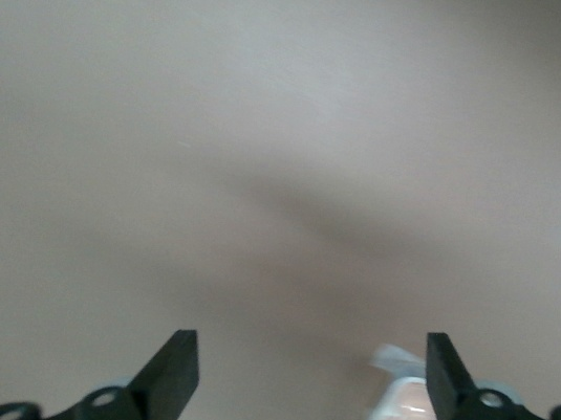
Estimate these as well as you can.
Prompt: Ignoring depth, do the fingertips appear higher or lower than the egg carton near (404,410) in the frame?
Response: Higher

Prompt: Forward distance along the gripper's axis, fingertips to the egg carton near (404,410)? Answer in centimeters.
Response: 25cm

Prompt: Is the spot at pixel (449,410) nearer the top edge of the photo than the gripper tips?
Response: No

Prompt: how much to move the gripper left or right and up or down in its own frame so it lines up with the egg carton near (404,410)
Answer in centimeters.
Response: Right by 8cm, then down by 20cm

